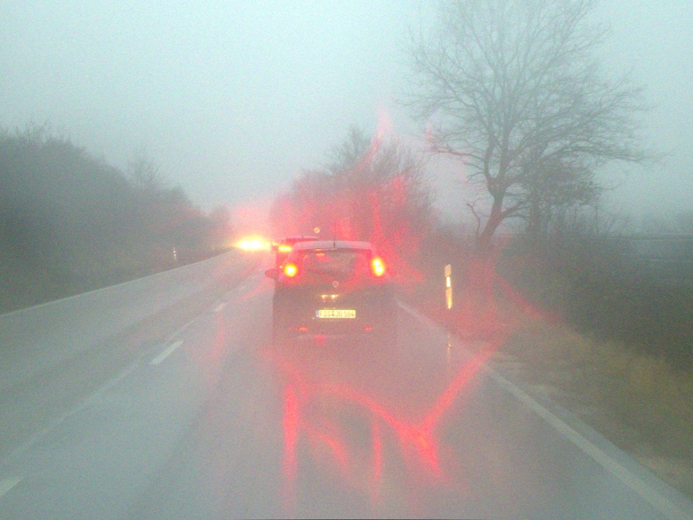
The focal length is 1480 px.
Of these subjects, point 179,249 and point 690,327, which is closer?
point 690,327

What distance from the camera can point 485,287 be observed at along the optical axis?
29.0m

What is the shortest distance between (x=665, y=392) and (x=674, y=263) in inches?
601

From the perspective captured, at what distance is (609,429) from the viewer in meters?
12.0

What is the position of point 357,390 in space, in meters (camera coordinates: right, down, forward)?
(0.14, 1.62, 18.63)

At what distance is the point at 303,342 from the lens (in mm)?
18674

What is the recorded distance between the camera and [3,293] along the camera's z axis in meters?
28.9

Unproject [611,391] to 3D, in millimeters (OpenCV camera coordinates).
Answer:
(2506, 1237, 14003)

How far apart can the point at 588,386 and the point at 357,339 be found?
15.7ft

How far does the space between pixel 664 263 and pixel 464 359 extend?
4.29 m

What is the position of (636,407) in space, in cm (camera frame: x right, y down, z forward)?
(253, 128, 1294)

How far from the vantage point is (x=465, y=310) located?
29055mm

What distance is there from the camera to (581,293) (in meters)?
32.4

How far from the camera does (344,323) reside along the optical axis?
61.3ft

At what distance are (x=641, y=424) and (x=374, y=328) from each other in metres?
6.79

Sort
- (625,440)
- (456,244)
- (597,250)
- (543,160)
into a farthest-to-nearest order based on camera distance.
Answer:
(543,160) → (597,250) → (456,244) → (625,440)

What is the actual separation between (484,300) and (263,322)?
11.0 meters

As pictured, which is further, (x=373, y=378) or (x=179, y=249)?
(x=179, y=249)

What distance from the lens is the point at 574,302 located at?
3221 cm

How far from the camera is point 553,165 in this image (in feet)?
168

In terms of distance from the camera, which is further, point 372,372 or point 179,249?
point 179,249

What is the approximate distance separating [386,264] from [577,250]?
19.5m

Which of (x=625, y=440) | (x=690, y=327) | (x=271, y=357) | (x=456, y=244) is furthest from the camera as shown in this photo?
(x=456, y=244)
